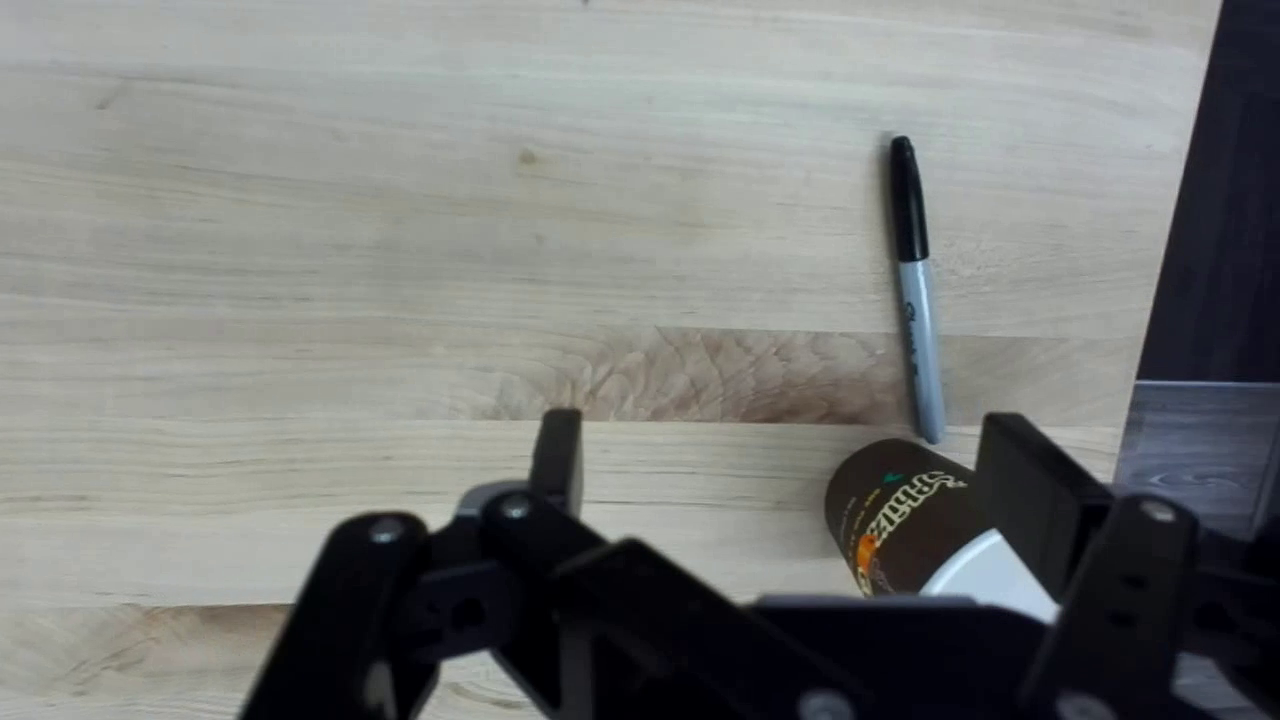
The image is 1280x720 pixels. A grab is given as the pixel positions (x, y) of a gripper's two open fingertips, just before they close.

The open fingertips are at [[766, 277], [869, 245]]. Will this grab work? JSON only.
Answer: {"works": false, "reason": "misses"}

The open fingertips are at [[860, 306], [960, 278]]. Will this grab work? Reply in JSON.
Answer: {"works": true}

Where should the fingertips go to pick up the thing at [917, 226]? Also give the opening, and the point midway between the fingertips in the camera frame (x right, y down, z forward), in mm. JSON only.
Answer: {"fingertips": [[875, 304], [947, 287]], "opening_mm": 33, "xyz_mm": [116, -29, 320]}

